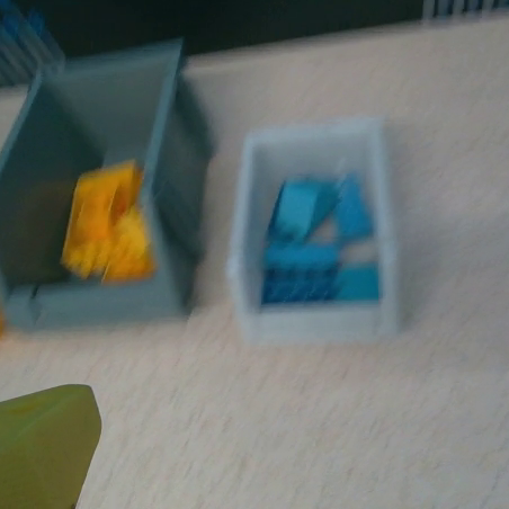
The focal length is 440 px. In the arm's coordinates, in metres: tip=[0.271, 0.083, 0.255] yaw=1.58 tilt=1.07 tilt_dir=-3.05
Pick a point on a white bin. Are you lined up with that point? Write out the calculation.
White bin: at (337, 148)
Where the gripper would land, going straight down: (370, 502)
Error right in the picture ≈ -0.005 m
Error up in the picture ≈ 0.271 m
Picture right, in the arm's axes = (cos(yaw), sin(yaw)) = (cos(1.58), sin(1.58)) = (-0.009, 1.000)
Picture up, in the arm's axes = (-sin(yaw), cos(yaw)) = (-1.000, -0.009)
Move = error right × picture right + error up × picture up = -0.005 × (-0.009, 1.000) + 0.271 × (-1.000, -0.009) = (-0.271, -0.007) m
Target = tip + move = (0.271, 0.083) + (-0.271, -0.007) = (0.000, 0.076) m
Distance to move = √((-0.271)² + (-0.007)²) = 0.271 m
Lined up (within 0.02 m)? 0.271 ≥ 0.02, so no
